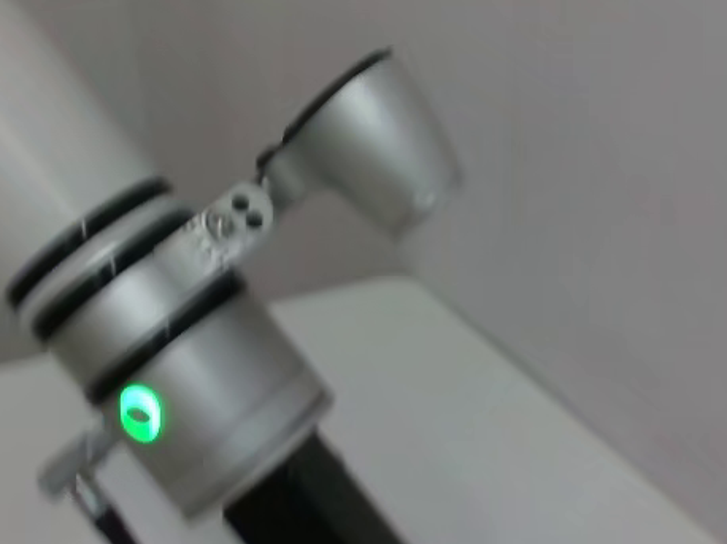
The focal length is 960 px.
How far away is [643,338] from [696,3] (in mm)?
206

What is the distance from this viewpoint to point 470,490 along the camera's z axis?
584 millimetres

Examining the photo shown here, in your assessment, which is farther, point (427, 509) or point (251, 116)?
point (251, 116)

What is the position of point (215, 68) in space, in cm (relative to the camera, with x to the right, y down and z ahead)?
(-16.4, -22.4, 107.4)

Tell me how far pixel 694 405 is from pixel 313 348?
0.916 ft

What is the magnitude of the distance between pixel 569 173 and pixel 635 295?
0.295ft

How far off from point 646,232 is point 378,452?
0.709 feet

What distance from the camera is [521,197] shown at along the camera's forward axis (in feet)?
2.21

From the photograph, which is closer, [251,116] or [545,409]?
[545,409]

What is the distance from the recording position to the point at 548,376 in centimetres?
69.2

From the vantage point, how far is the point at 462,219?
740mm

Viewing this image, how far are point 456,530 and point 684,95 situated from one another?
275 mm

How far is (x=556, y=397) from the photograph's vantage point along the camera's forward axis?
68.2 cm

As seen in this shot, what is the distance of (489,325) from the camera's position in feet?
2.44

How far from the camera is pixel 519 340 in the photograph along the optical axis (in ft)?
2.35

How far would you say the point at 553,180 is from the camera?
2.100 ft

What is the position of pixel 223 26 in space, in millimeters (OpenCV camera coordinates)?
(-147, -258, 1022)

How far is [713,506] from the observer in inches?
22.95

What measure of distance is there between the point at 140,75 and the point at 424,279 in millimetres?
649

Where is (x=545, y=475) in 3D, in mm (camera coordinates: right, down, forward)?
(114, 128, 600)

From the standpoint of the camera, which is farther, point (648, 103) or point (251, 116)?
point (251, 116)
